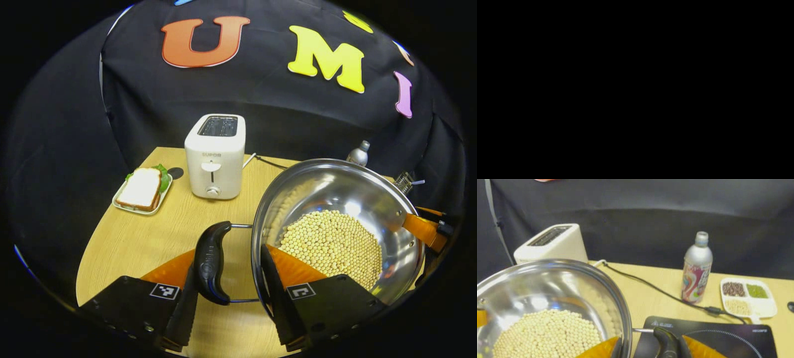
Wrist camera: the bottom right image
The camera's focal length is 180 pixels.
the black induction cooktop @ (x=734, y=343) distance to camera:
26.8 centimeters.
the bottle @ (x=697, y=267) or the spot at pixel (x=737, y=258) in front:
The bottle @ (x=697, y=267).
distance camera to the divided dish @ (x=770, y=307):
35.9 centimeters.
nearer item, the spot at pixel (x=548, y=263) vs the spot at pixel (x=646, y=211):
The spot at pixel (x=548, y=263).
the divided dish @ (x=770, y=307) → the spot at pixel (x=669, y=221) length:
45.3 centimeters.
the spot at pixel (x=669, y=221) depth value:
59.2 centimeters.
